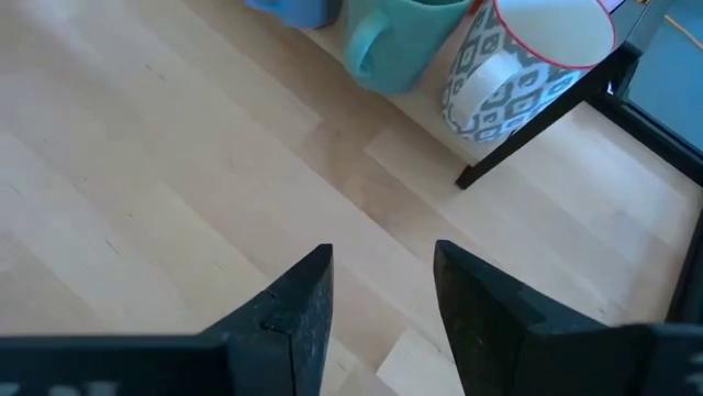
Sorting the image centre and the patterned mug @ (538, 42) by x ascending, which comes first, the object or the centre? the centre
Does moving the green mug @ (399, 31) a short way to the right in the image take it farther from the patterned mug @ (538, 42)? no
